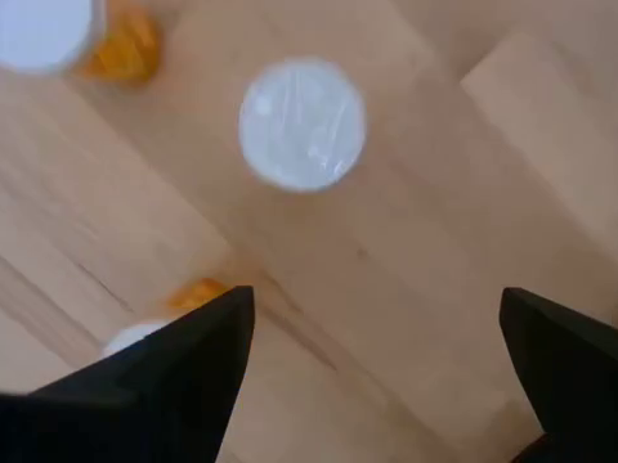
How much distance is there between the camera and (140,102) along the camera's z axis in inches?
8.49

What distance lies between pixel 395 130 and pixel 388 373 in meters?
0.136

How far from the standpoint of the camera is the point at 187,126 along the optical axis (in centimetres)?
21.7

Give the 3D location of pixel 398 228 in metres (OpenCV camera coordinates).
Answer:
(0.048, -0.002, 0.219)

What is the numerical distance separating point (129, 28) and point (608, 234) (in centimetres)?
25.4

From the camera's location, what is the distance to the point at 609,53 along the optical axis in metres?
0.194

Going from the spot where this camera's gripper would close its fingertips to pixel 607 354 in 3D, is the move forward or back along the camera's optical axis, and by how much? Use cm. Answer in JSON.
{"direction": "back", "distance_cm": 4.2}

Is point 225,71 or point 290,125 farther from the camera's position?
point 225,71

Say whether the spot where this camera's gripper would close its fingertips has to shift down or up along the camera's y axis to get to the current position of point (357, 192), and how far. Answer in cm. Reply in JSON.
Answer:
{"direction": "up", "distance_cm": 3.9}

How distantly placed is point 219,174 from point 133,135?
0.154ft

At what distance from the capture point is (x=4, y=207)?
0.232m

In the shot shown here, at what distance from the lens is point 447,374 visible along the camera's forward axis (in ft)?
0.768

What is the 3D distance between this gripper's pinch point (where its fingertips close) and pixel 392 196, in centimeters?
11.7

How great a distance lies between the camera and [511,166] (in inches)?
8.20

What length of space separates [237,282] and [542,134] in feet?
0.585

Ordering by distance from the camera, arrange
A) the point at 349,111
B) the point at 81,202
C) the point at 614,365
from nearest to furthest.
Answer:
the point at 614,365 < the point at 349,111 < the point at 81,202

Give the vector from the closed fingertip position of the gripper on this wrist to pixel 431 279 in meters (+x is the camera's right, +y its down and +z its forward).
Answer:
(0.047, 0.007, 0.116)

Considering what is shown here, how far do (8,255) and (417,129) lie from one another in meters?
0.227

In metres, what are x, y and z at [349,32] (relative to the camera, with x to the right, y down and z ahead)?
(0.020, -0.097, 0.202)

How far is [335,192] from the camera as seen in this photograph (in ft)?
0.715

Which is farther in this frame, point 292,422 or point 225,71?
point 292,422

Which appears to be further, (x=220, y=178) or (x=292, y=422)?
(x=292, y=422)

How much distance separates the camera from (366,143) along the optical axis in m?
0.212

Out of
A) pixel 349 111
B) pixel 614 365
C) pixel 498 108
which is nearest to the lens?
pixel 614 365

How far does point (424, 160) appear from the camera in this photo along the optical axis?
211mm

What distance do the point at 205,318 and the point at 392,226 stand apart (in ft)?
0.495

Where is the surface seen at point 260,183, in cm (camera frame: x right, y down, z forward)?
(-2.4, -2.5, 22.0)
